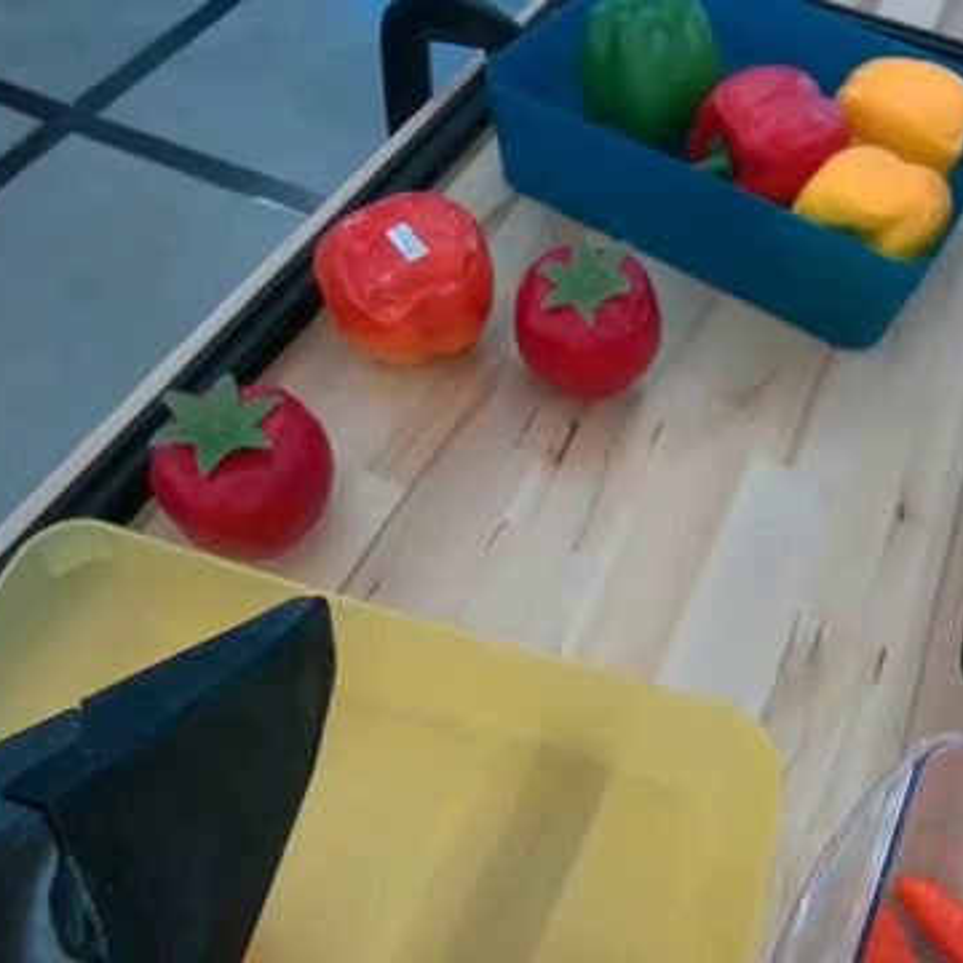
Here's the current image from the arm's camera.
Figure out whether the yellow bin near (541, 806) lies left or right of the hand.
Answer:
Left!
distance gripper fingertips→the red tomato near (589, 319)?
Answer:
I'd put it at 27.5 centimeters.
Horizontal and vertical move so the jaws point at the blue bin near (790, 266)?
Answer:
9.7 centimeters right and 1.3 centimeters up, then it's aligned.
Do you know how far the fingertips are from the green calyx near (215, 426)?
Answer:
25.4 centimeters in a straight line.
What is the depth gap between the gripper fingertips and the blue bin near (790, 266), along the approach direction only?
Answer:
34.4 centimeters along the approach axis.
Please say distance from gripper finger tip until the green pepper.
Answer:
The gap is 44.2 centimeters.
